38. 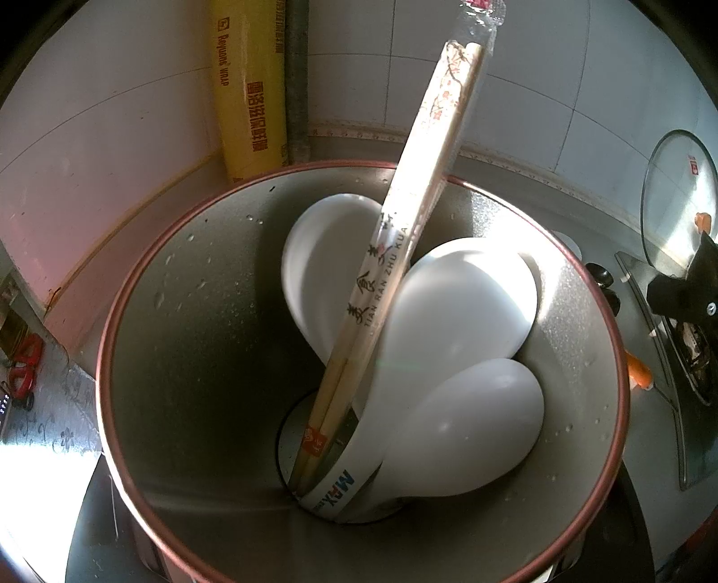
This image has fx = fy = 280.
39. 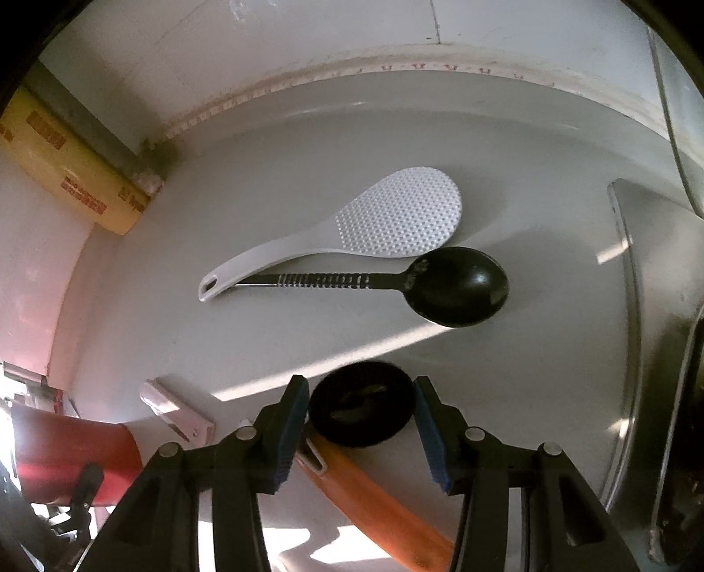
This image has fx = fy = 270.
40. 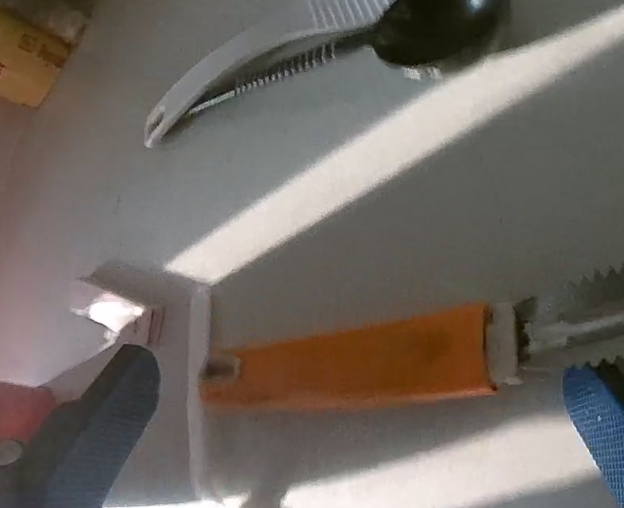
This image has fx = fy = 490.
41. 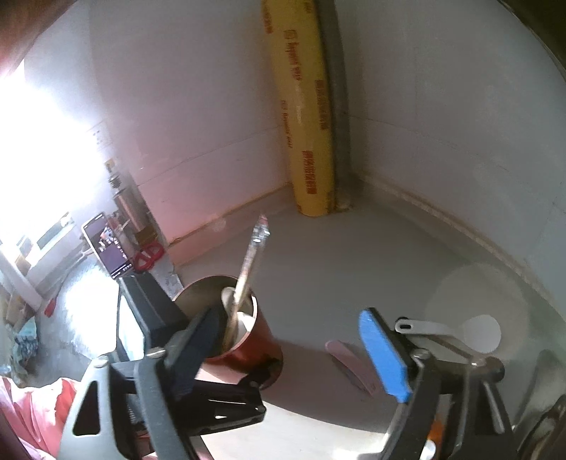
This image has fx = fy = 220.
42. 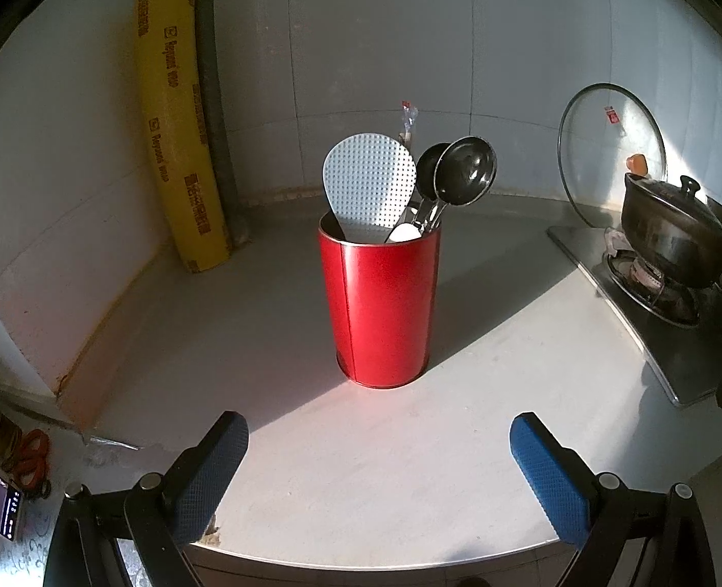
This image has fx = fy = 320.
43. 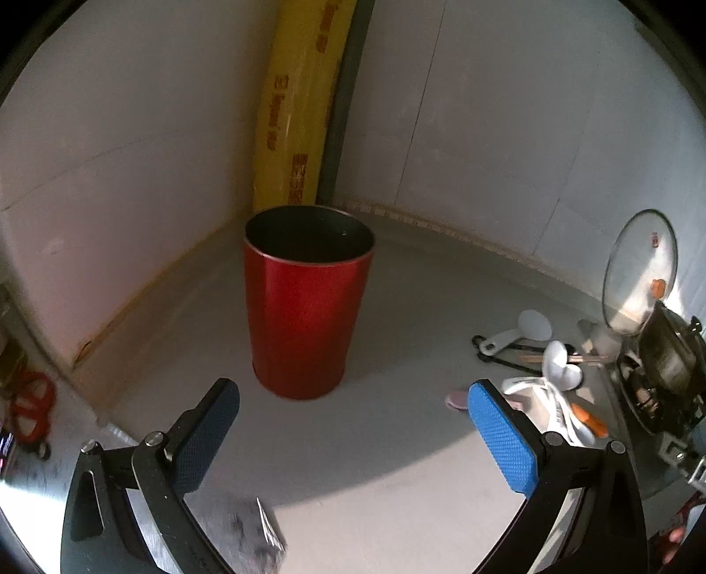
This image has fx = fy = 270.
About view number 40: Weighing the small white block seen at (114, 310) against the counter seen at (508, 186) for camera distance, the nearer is the counter.
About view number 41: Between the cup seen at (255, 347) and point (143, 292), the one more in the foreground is point (143, 292).
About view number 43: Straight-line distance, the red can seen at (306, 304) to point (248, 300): 4.7 cm.
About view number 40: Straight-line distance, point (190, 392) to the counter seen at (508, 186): 14.6 cm.
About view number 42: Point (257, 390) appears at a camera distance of 27.3 cm.
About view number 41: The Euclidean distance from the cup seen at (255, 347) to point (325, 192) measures 34.2 cm.
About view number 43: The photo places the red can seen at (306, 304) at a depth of 16.6 cm.
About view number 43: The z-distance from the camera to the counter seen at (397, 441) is 21.2 cm.
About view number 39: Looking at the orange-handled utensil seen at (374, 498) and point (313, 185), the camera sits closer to the orange-handled utensil seen at (374, 498).
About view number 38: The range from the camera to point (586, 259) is 33.8 cm.
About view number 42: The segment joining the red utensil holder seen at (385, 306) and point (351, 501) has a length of 14.3 cm.
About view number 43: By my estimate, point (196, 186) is 26.5 cm from the camera.
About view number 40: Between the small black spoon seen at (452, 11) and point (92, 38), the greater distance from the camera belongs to point (92, 38).
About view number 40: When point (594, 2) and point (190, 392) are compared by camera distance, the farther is point (190, 392).
